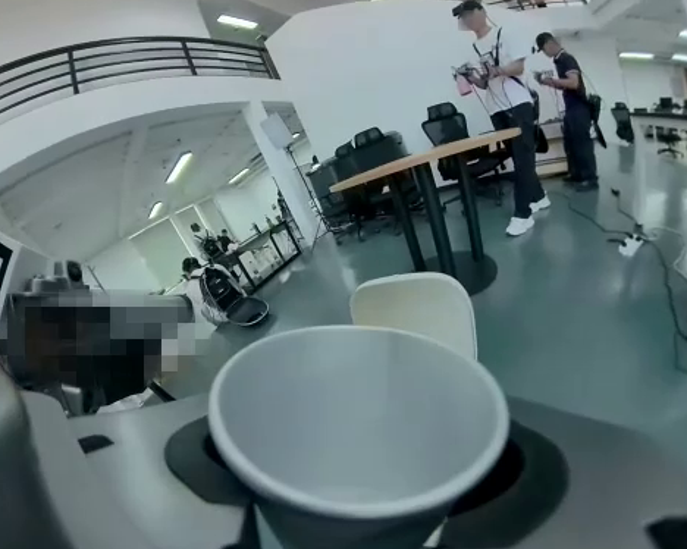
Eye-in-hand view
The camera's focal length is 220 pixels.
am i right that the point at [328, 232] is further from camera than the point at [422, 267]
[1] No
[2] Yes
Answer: [2]
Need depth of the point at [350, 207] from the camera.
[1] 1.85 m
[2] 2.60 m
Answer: [2]
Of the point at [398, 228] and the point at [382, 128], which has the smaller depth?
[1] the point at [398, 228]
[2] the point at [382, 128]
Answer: [1]
